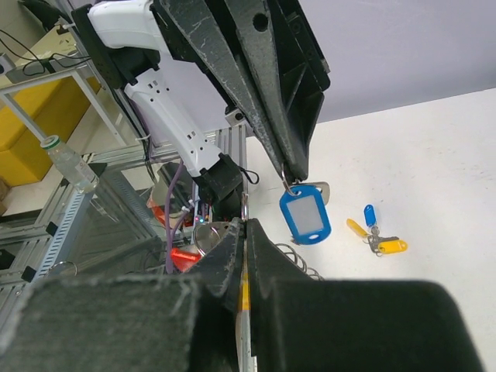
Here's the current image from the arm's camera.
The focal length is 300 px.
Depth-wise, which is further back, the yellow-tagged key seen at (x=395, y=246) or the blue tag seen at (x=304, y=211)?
The yellow-tagged key

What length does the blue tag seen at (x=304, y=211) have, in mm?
Around 31 millimetres

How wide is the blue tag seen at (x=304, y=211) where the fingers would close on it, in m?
Around 0.020 metres

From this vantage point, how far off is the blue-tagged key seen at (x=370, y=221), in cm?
Around 56.0 centimetres

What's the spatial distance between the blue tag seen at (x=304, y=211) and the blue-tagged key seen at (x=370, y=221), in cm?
Around 46.2 centimetres

